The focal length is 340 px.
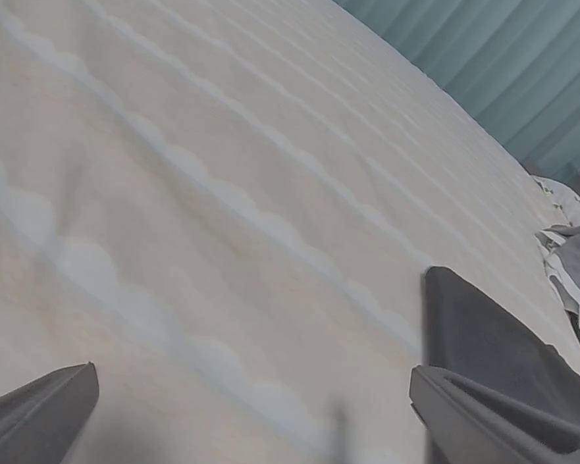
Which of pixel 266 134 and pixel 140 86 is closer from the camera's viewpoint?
pixel 140 86

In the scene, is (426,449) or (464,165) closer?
(426,449)

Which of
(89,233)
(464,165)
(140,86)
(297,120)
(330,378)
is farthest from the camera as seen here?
(464,165)

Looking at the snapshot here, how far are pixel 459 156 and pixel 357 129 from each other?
1.069ft

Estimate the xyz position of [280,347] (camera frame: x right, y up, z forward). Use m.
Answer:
(-0.003, -0.046, 0.133)

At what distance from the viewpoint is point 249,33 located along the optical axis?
0.324m

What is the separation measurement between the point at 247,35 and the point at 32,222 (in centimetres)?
30.3

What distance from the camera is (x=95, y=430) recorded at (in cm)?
7.9

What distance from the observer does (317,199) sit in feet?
0.689

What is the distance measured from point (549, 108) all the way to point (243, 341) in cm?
184.9

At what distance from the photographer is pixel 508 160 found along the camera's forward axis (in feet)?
3.439

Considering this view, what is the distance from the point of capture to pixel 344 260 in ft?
0.625

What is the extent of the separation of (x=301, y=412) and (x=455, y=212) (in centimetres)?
30.2

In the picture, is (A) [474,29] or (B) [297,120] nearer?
(B) [297,120]

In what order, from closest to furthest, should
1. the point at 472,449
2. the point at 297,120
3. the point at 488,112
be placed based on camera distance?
the point at 472,449
the point at 297,120
the point at 488,112

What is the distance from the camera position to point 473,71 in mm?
1365

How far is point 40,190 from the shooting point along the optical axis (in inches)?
4.18

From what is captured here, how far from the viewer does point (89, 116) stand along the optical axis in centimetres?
14.0

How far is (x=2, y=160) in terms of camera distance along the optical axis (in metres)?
0.101

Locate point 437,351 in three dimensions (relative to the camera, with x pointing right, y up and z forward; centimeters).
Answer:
(8.3, -6.7, 18.0)

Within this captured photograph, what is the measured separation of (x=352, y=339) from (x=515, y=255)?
367mm

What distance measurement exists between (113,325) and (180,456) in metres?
0.046

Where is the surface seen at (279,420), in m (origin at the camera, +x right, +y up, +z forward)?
(-0.003, -0.067, 0.114)
